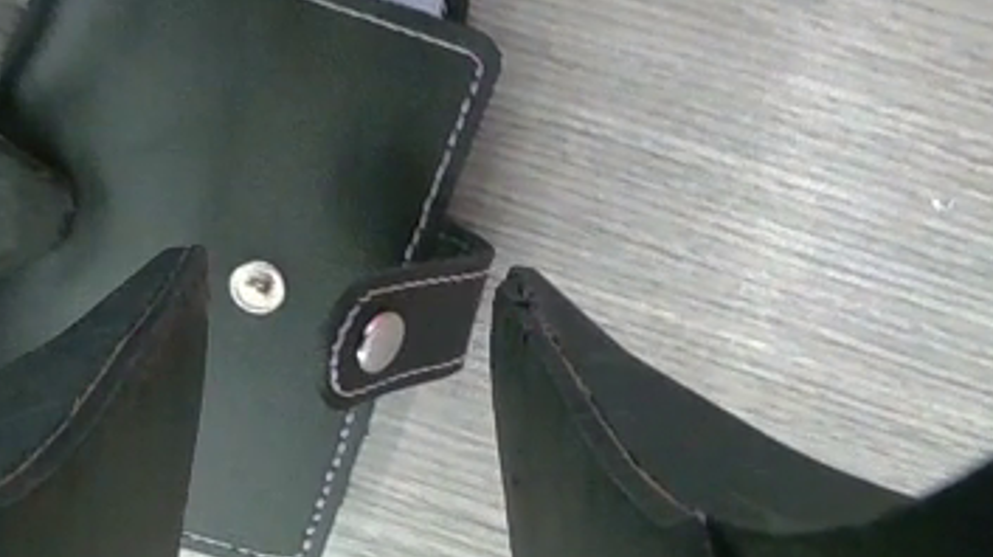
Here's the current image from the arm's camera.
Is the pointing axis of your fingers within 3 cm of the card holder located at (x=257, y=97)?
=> yep
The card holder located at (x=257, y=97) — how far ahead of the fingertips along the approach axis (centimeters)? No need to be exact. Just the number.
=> 4
